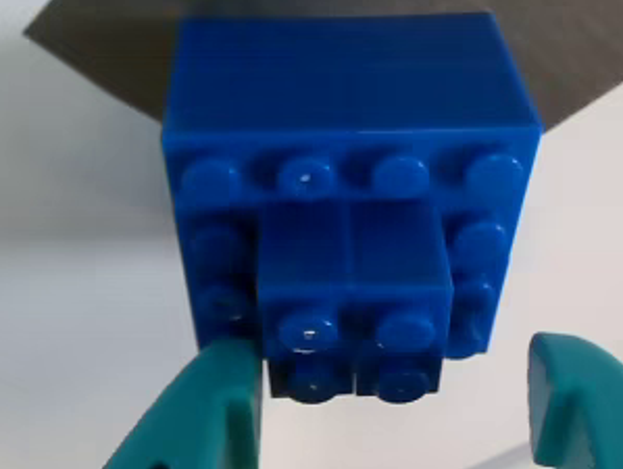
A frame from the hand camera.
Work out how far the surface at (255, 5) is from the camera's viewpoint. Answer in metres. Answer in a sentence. From where the picture was taken, the surface at (255, 5) is about 0.069 m away.
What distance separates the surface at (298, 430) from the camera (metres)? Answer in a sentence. Looking through the camera, the surface at (298, 430) is about 0.128 m away.
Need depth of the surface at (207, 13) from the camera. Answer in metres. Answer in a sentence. From the lens, the surface at (207, 13) is about 0.069 m away.
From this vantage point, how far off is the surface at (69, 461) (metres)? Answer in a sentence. Measured from the camera, the surface at (69, 461) is 0.131 m away.
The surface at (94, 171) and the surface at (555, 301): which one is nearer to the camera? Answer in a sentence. When the surface at (94, 171) and the surface at (555, 301) are compared by distance to the camera, the closer is the surface at (94, 171).
